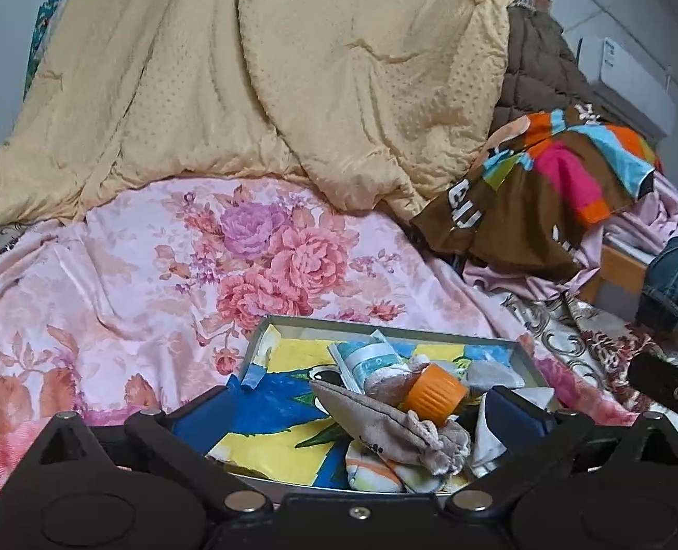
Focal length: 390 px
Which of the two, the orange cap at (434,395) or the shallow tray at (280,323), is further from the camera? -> shallow tray
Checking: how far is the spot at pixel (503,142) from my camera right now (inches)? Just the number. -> 28.9
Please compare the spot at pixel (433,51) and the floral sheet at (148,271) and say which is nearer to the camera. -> floral sheet at (148,271)
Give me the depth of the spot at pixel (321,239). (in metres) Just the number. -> 0.699
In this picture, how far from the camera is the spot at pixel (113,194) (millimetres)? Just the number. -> 627
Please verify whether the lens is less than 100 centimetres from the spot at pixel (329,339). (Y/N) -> Y.
